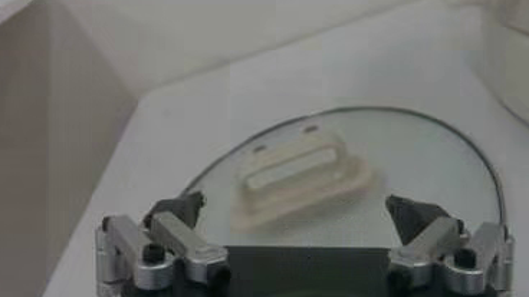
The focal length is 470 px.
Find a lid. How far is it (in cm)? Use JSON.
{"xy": [296, 190], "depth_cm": 34.2}
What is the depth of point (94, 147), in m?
0.773
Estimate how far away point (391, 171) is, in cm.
38.5
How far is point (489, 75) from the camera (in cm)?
40.3
